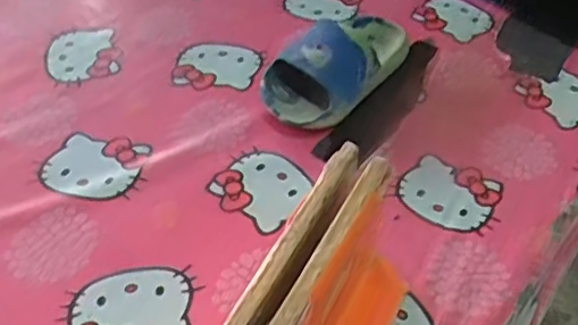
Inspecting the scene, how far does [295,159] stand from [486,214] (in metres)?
0.164

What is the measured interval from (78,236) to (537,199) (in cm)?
36.6

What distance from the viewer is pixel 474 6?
75.2cm

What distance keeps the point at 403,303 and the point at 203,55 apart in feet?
1.088

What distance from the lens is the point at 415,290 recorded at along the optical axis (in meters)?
0.496

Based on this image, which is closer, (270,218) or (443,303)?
(443,303)

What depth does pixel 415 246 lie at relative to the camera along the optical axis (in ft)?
1.707

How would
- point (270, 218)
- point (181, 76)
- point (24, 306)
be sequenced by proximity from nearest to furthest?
point (24, 306), point (270, 218), point (181, 76)

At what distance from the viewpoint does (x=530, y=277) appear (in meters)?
0.505

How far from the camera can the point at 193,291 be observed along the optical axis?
496 mm

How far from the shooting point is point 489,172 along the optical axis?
58.4cm

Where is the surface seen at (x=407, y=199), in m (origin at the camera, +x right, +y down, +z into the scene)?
(0.096, 0.030, 0.558)

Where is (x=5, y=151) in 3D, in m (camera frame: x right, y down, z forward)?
(-0.239, -0.009, 0.589)

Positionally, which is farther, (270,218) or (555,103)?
(555,103)

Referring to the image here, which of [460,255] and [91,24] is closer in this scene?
[460,255]

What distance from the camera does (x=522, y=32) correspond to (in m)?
0.730

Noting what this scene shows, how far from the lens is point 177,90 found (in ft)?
2.150

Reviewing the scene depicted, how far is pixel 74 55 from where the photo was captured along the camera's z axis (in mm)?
682

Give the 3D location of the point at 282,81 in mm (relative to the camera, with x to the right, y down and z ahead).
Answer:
(-6, -74, 632)

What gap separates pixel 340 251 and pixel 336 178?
0.052 meters

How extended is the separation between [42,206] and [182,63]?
0.680 feet

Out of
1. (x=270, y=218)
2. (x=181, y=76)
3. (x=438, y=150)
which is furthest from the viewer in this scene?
(x=181, y=76)

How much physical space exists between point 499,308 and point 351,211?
0.155 metres
